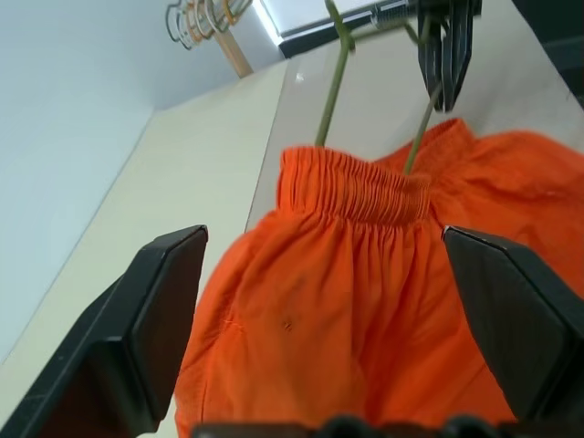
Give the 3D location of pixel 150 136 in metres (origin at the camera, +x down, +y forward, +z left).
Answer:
(-0.183, 0.822, 0.330)

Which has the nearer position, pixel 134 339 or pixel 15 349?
pixel 134 339

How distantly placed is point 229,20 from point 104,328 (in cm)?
81.6

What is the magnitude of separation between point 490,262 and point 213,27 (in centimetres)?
77.0

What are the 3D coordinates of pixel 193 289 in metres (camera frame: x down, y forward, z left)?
(0.018, 0.090, 0.025)

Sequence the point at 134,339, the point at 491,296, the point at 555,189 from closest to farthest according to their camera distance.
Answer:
the point at 134,339 → the point at 491,296 → the point at 555,189

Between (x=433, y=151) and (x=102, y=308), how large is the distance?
1.118 feet

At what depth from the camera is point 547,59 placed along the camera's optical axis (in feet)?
1.320

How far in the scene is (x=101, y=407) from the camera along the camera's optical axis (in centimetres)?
6.1

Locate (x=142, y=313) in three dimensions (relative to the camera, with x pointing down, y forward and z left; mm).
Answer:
(17, 64, 27)

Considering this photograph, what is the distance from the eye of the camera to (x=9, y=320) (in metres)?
0.543

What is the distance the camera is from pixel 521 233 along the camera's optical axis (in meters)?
0.275

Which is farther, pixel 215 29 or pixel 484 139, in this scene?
pixel 215 29

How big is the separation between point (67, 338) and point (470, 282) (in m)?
0.090

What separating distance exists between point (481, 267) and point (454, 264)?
1.4cm

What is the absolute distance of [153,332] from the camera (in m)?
0.066

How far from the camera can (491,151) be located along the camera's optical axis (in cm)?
32.6

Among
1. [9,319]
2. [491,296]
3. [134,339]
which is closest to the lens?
[134,339]

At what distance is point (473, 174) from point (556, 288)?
11.07 inches

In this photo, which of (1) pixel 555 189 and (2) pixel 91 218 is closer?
(1) pixel 555 189

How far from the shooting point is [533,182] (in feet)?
0.964

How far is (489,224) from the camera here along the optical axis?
289 millimetres

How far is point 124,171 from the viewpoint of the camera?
77.4cm
